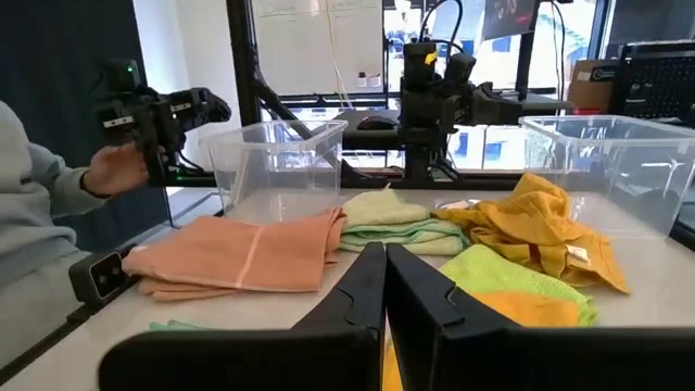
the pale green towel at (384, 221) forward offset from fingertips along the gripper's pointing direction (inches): 14.9
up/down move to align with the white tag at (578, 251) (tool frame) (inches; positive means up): -5.9
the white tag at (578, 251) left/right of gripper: right
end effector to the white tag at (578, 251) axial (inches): 10.5
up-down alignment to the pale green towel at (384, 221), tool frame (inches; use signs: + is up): -6.3
